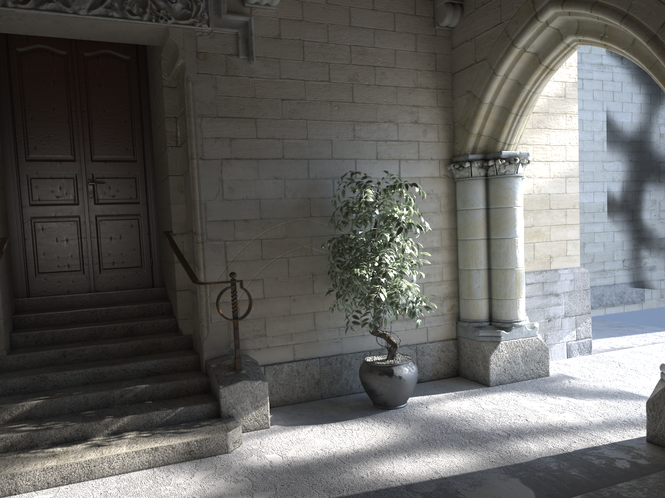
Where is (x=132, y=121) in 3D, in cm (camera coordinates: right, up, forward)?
(-163, 126, 468)

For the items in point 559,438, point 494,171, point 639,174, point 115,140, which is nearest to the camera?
point 559,438

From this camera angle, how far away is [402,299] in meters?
3.55

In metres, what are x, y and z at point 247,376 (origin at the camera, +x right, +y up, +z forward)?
(-0.52, -0.62, 3.55)

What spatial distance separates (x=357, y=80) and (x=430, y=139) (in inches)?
28.9

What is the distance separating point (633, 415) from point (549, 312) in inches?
60.6

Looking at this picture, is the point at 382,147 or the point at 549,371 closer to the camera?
the point at 382,147

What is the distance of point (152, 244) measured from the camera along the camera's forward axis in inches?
188

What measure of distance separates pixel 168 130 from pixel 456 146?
85.1 inches

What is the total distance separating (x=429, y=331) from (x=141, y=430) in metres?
2.26

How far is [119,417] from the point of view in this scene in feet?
10.7

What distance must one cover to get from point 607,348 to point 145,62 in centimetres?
480

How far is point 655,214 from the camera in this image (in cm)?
823

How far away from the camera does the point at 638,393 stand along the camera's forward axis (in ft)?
12.9

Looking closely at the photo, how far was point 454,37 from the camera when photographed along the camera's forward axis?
4.40m

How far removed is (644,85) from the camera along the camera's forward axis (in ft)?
16.5

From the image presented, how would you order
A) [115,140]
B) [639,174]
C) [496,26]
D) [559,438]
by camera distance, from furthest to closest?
[639,174]
[115,140]
[496,26]
[559,438]

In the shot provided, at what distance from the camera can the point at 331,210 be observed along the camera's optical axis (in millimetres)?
4121

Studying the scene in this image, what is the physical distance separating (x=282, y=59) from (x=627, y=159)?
332 centimetres

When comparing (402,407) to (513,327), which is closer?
(402,407)

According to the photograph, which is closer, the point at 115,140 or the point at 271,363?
the point at 271,363

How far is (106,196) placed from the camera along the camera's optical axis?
463 cm

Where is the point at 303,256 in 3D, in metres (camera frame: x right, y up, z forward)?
(-0.20, 0.14, 4.05)
